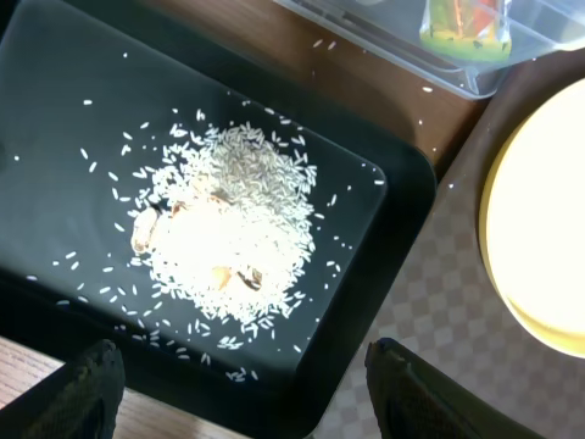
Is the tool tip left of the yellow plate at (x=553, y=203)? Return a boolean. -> True
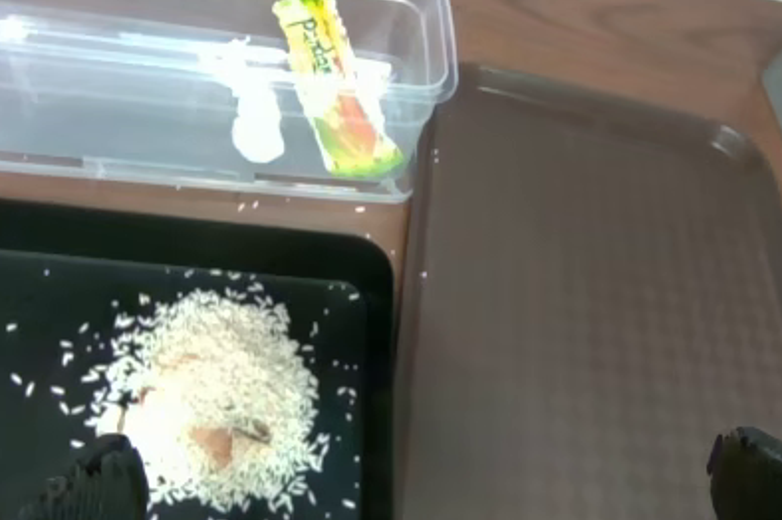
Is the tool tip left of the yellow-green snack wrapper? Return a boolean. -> False
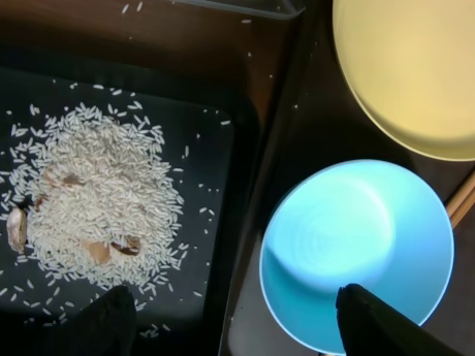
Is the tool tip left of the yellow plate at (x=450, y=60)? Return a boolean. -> True
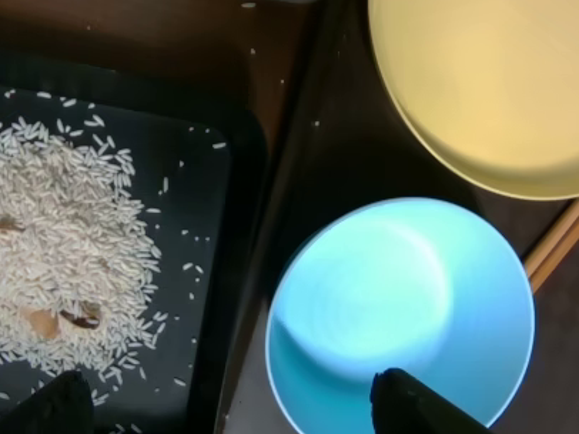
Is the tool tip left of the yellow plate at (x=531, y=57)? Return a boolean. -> True
